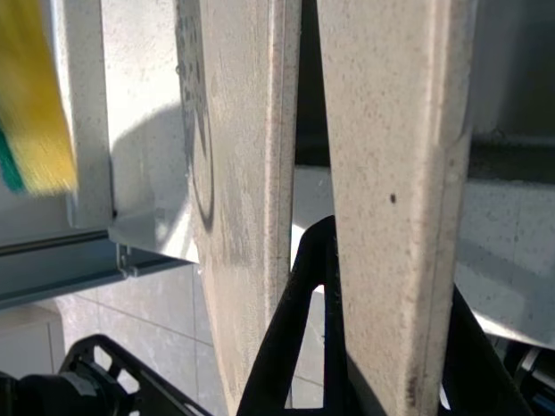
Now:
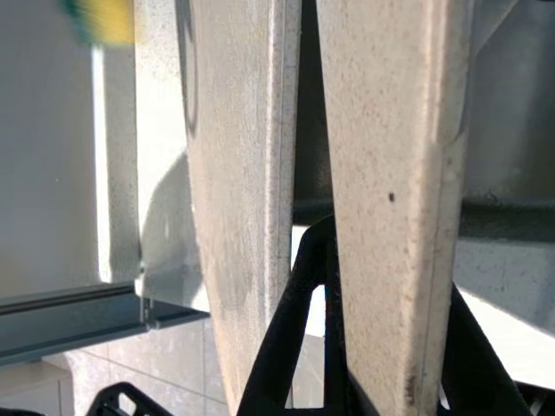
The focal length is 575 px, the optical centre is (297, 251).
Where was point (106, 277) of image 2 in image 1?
[74, 220]
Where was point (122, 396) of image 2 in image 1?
[98, 349]
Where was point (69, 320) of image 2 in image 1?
[36, 269]
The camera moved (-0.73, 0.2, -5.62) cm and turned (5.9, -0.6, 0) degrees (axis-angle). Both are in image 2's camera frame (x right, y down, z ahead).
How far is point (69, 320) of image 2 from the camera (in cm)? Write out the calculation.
Match in image 1: (36, 269)
Lens distortion: small
With the camera's turn undone = (36, 269) rotated by (-5.9, 0.6, 0) degrees = (41, 328)
Parallax in x = 41 - 69 = -28 px
Pixels from centre = 41 - 297 = -256 px
Depth = (focal length * move right - pixels from centre * move ahead) / parallax = (575 * (-0.73) - (-256) * (-5.62)) / (-28) = (-419.75 - 1438.72) / (-28) = -1858.47 / (-28) = 66.4 cm
